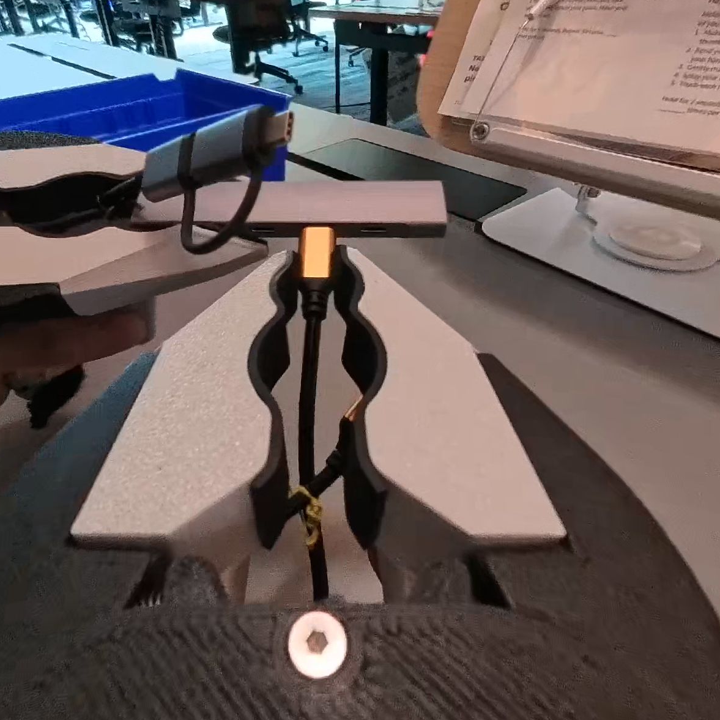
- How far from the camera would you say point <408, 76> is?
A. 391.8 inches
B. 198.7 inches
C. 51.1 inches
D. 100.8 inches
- D.
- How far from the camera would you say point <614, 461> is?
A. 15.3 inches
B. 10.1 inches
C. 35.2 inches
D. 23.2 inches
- B.
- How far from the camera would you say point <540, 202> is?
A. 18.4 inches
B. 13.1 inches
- A.
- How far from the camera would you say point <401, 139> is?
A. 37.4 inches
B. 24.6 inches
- B.
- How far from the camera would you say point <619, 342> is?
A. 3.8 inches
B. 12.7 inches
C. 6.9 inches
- B.
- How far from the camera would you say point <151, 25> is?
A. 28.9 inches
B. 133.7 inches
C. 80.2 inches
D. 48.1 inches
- B.
